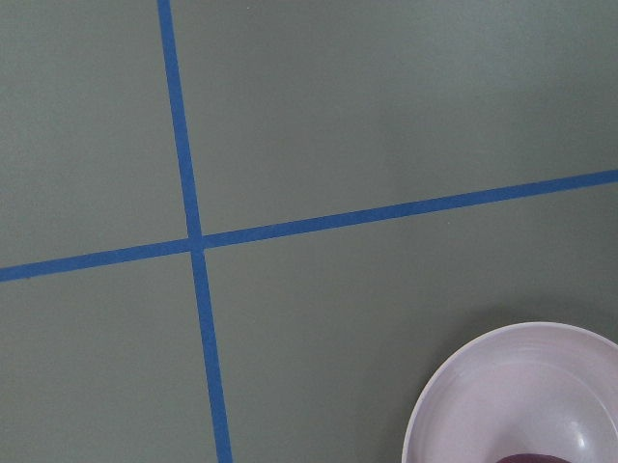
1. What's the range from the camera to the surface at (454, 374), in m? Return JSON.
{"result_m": 0.32}
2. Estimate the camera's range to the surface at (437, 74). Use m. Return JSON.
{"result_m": 0.37}
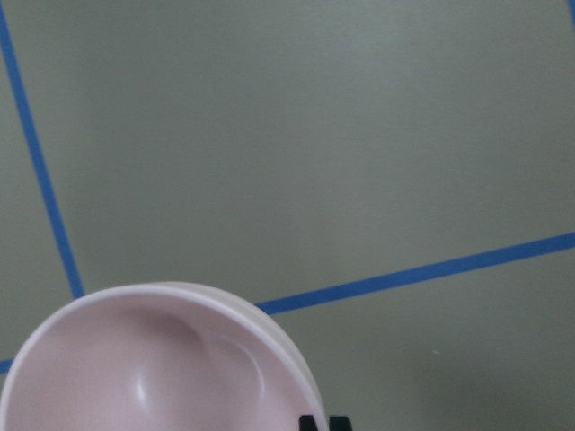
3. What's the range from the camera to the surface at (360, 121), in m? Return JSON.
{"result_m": 0.29}
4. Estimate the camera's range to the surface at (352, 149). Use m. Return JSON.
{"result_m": 0.29}
